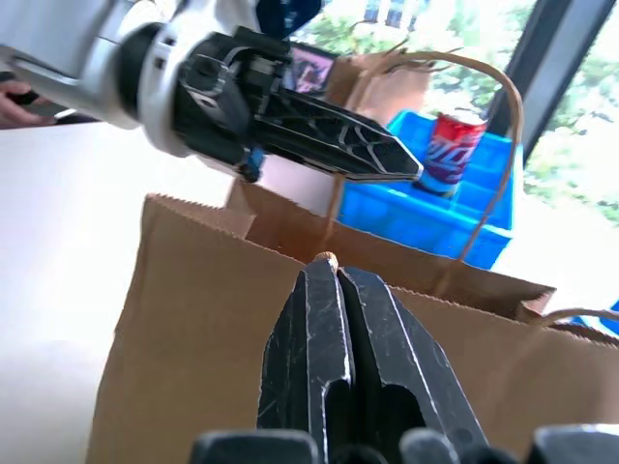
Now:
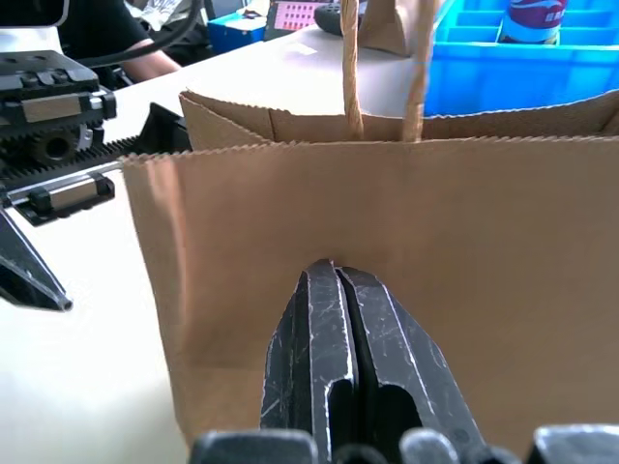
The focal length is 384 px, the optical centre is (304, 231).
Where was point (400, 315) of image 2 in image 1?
on the gripper
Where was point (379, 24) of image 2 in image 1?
hidden
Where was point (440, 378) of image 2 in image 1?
on the gripper
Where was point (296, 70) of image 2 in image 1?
hidden
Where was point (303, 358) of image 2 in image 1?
on the gripper
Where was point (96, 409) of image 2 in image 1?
out of view
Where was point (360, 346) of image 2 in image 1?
on the gripper
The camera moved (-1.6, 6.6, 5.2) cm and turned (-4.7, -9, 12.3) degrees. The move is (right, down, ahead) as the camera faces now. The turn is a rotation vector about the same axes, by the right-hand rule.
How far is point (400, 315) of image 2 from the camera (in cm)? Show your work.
Same point in image 1: it moves with the camera, so can't triangulate
Depth by eye ≈ 7.0 cm
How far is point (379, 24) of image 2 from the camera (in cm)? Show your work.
Same point in image 1: hidden, so can't triangulate
Depth by eye ≈ 55.2 cm
